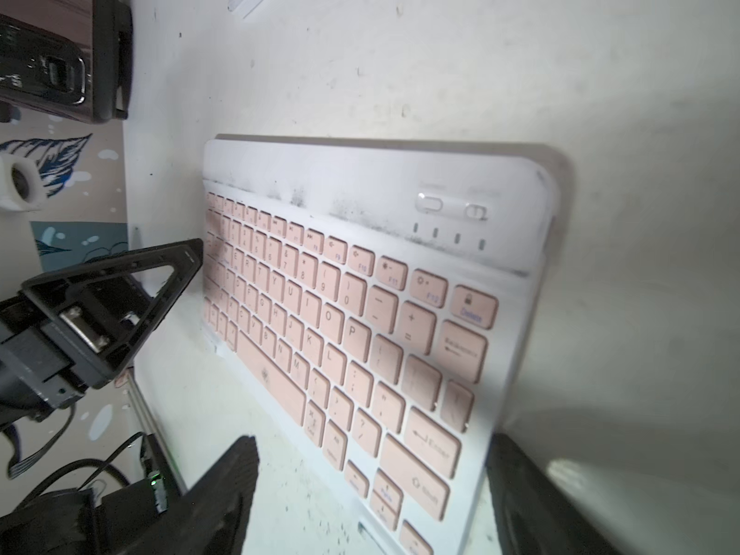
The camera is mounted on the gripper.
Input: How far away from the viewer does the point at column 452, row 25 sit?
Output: 9.3 centimeters
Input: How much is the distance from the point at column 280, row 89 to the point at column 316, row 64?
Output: 3.3 centimeters
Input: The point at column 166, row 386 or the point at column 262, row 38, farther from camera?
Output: the point at column 166, row 386
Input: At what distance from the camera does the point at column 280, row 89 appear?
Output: 16.3 centimeters
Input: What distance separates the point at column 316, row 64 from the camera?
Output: 14.0 centimeters
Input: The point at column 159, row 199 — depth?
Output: 36.6 centimeters
